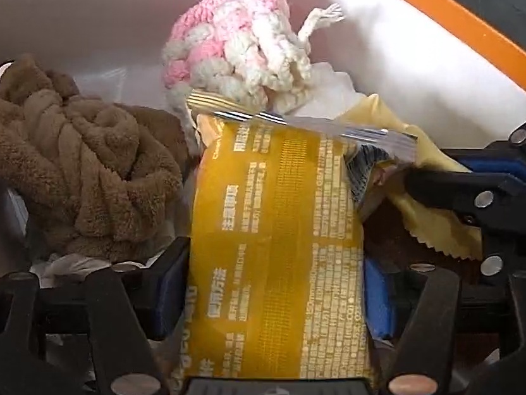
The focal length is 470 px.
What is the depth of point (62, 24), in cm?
23.9
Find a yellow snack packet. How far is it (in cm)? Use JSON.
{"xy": [274, 252], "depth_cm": 11.8}
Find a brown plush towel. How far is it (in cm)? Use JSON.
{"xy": [71, 150], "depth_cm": 15.8}
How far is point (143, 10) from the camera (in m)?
0.271
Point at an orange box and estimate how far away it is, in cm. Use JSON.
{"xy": [463, 18], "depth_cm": 19.0}
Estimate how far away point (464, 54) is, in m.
0.200
